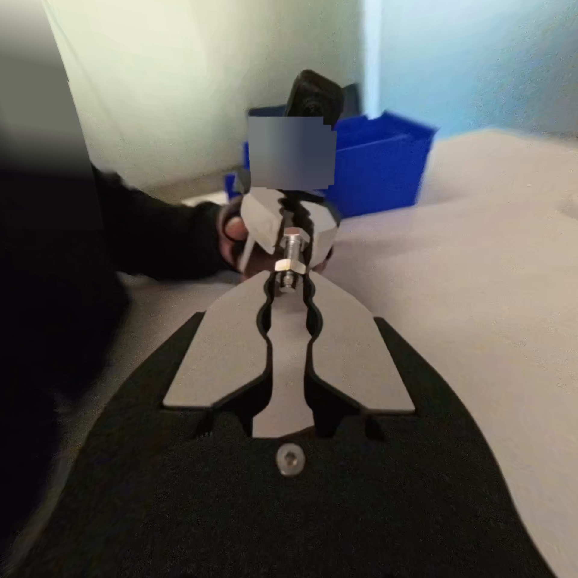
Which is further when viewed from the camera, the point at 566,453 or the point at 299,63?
the point at 299,63

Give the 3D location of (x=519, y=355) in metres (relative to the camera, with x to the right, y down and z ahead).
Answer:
(0.168, 0.049, 0.177)

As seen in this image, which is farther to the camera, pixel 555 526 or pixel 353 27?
pixel 353 27

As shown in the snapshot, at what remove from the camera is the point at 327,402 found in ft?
0.231

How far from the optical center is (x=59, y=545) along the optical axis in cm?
4.0

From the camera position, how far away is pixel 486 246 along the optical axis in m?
0.271

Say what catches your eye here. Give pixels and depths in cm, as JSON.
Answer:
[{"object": "bolt", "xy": [291, 247], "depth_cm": 13.6}, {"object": "black sleeve", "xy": [141, 234], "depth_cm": 32.3}, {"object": "silver hex nut", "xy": [289, 266], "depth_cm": 12.8}]

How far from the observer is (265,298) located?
0.329ft

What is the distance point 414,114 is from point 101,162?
1362mm

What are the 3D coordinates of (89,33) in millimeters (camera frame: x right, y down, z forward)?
(-731, -937, 890)

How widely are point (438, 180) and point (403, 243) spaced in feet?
0.666

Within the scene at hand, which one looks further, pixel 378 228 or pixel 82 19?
pixel 82 19

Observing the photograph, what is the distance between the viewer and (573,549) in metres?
0.109

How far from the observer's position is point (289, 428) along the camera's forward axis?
0.571 feet

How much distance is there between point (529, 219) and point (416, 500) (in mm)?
382

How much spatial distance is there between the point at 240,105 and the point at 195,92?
0.631 feet

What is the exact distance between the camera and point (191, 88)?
1042 millimetres

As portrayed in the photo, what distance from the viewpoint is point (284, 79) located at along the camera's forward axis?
107.7cm
